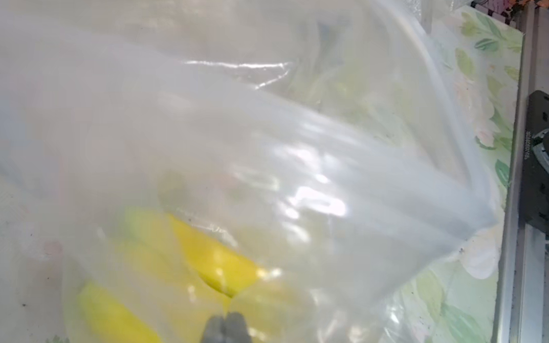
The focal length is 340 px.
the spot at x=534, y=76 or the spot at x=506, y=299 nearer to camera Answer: The spot at x=506, y=299 is nearer.
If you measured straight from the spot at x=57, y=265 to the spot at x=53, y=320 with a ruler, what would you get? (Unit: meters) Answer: About 0.038 m.
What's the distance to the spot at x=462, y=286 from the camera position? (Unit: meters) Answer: Approximately 0.366 m.
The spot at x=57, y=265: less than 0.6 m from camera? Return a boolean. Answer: true
